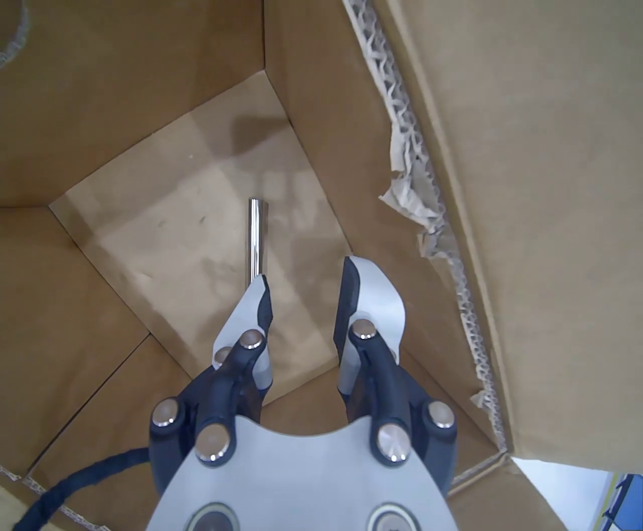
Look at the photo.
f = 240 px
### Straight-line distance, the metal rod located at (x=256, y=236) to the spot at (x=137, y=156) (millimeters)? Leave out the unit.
114

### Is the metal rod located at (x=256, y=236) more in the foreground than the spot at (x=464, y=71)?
No.

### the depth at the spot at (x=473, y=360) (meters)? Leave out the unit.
0.117

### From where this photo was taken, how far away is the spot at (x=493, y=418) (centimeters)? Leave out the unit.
12.9

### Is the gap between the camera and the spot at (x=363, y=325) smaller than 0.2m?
Yes.

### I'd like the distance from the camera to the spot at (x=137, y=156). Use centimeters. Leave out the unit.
19.1

